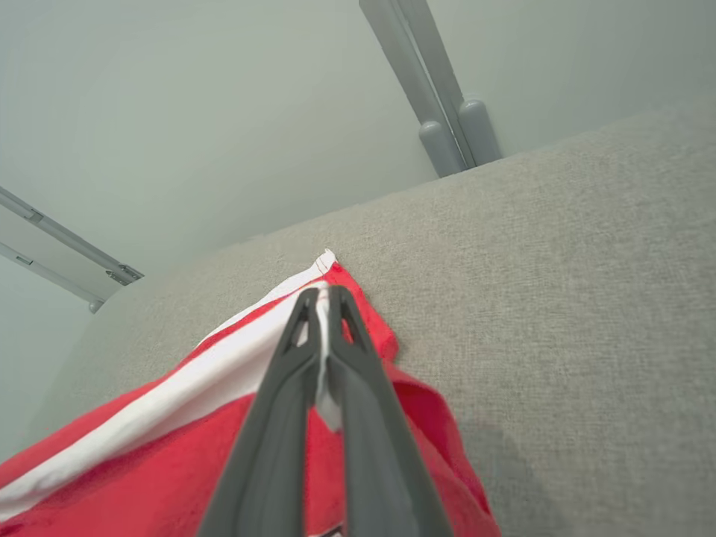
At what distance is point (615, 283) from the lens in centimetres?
19.9

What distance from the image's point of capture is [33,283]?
80.7 centimetres

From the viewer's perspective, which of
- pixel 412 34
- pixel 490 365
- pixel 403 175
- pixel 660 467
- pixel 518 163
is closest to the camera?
pixel 660 467

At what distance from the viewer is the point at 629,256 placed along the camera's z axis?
0.668ft

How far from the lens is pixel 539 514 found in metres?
0.158

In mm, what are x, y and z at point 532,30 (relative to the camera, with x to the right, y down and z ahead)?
(215, -296, 476)

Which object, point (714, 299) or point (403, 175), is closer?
point (714, 299)

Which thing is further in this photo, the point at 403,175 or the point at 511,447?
the point at 403,175

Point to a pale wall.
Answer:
[206, 112]

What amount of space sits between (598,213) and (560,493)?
0.151 m

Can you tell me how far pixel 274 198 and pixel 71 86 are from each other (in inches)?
15.82

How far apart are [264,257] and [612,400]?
0.308 metres

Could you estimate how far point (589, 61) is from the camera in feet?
1.644

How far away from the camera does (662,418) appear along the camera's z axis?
15.9 centimetres

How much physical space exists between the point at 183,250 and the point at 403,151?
0.598 m

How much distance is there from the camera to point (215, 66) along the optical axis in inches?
20.76

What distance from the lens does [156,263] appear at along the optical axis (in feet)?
3.085

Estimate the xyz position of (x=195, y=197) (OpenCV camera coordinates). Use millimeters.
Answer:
(-348, -152, 745)
